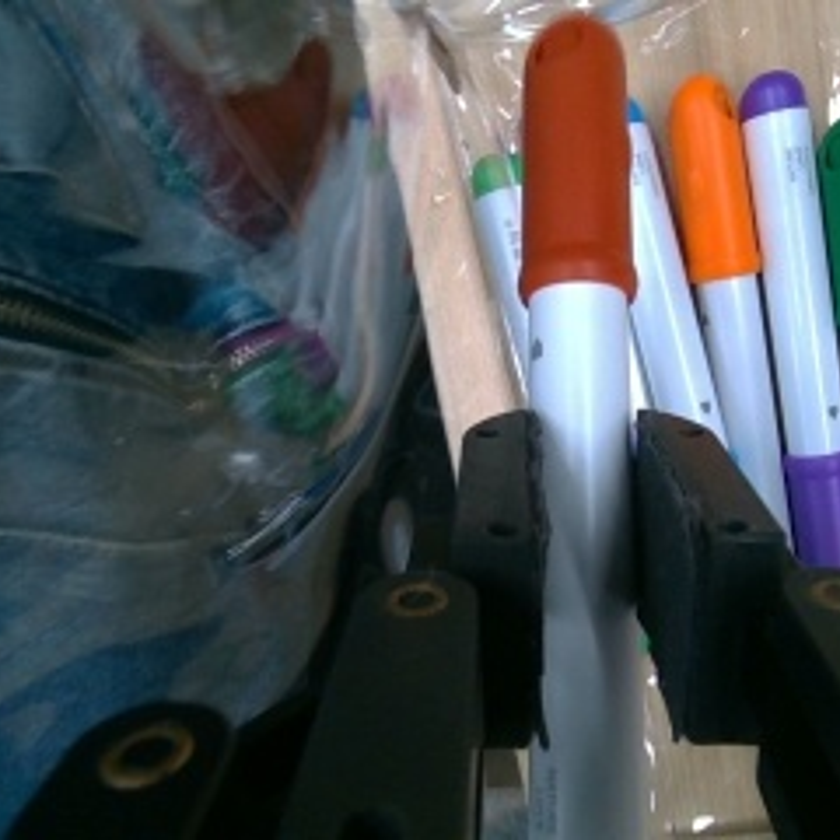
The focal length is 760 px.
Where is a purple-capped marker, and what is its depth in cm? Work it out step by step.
Pixel: (824, 488)
Endpoints: (770, 328), (832, 320)
Size in pixels = √((832 - 770)² + (328 - 320)²) = 63 px
Real size ≈ 1.4 cm
Distance = focal length · real size / size in pixels = 760 · 1.4 / 63 = 16.9 cm
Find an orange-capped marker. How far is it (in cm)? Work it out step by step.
Pixel: (722, 253)
Endpoints: (700, 311), (759, 302)
Size in pixels = √((759 - 700)² + (311 - 302)²) = 60 px
Real size ≈ 1.4 cm
Distance = focal length · real size / size in pixels = 760 · 1.4 / 60 = 17.7 cm
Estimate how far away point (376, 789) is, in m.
0.050
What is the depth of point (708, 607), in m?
0.074
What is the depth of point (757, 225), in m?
0.180
